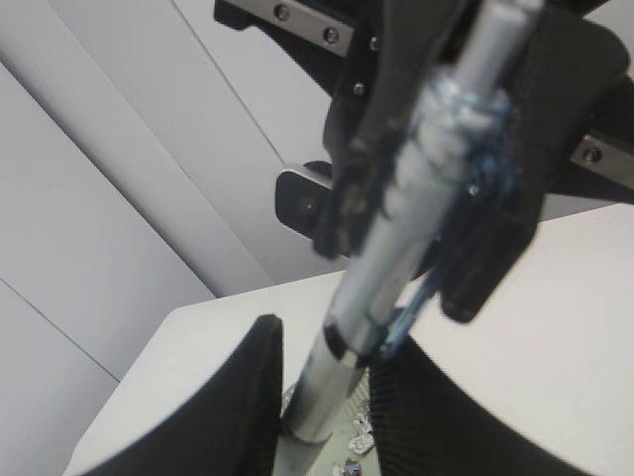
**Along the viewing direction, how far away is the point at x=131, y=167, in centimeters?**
The point at x=131, y=167 sits about 135.5 centimeters away.

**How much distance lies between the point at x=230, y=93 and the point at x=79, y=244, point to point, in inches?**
Estimated: 22.8 inches.

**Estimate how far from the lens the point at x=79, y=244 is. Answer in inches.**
The camera is 49.8 inches from the point at x=79, y=244.

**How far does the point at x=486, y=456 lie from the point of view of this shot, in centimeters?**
It's 6.5 centimeters away.

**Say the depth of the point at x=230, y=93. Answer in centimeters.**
About 106.2 centimeters.

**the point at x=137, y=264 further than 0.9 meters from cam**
yep

